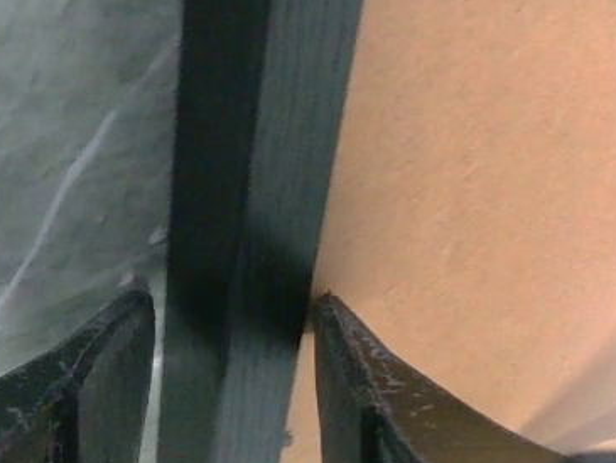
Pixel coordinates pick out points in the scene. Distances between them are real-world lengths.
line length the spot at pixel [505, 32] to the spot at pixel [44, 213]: 10.0 centimeters
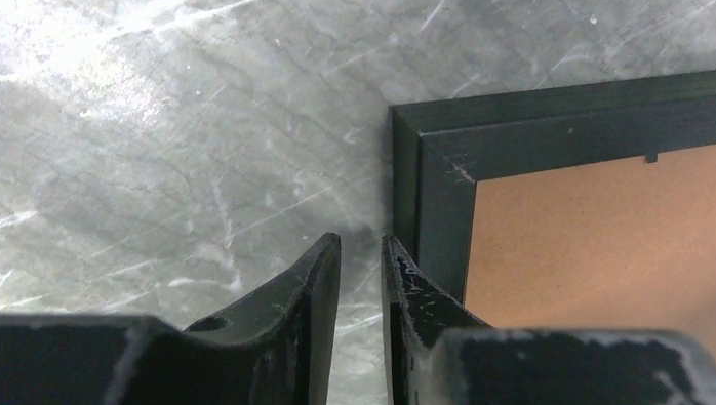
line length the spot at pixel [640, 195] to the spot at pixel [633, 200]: 0.3 centimeters
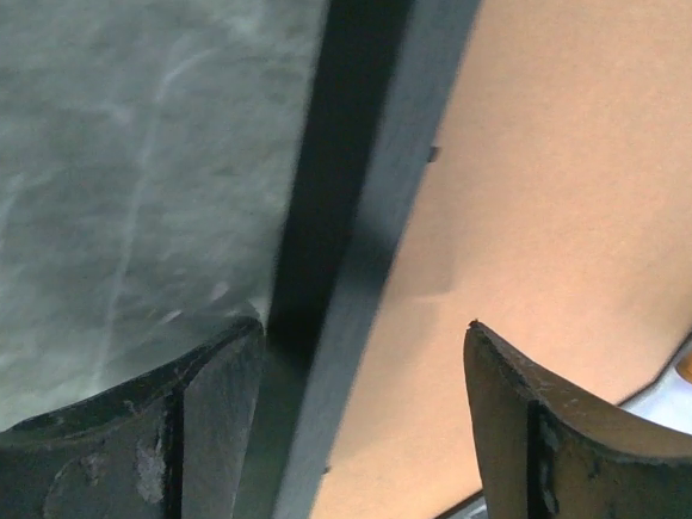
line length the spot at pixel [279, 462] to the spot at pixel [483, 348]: 8.5 centimeters
